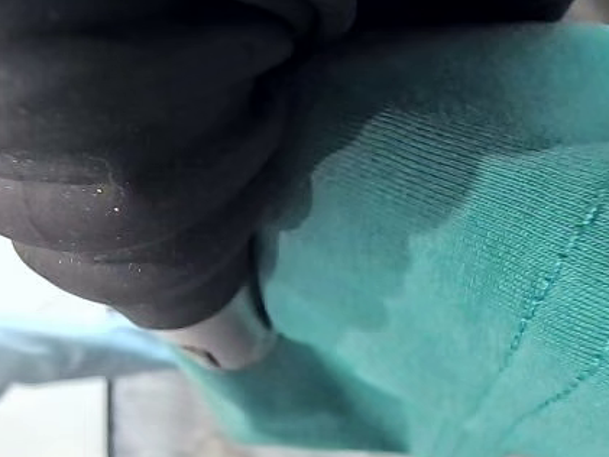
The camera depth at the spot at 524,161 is 64 mm.
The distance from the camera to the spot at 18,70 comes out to 44 mm.
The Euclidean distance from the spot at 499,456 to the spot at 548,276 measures 57 mm.
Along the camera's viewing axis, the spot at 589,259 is 61 mm out.
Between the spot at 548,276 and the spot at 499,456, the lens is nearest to the spot at 548,276.
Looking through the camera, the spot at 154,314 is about 81 mm away.
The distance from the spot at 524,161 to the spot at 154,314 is 68 mm.
